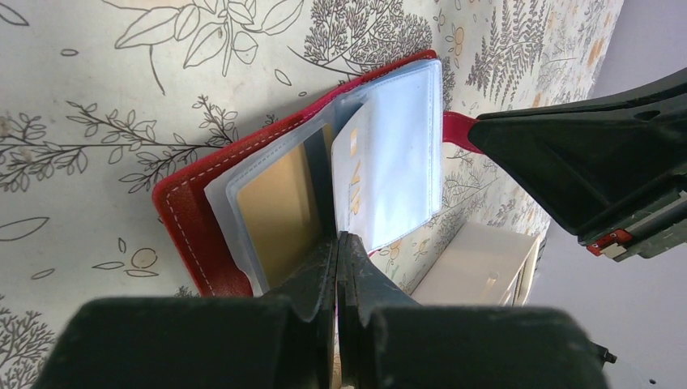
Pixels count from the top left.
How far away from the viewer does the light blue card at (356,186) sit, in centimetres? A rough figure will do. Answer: It's about 16 centimetres away.
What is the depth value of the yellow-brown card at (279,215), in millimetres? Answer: Approximately 118 millimetres.
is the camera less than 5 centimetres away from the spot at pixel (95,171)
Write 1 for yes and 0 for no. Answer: 0
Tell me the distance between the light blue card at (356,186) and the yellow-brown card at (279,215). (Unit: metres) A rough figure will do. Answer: approx 0.05 metres
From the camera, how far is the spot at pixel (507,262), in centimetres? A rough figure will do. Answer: Depth: 27 centimetres.
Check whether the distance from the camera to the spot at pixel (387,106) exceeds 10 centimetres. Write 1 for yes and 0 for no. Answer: 1
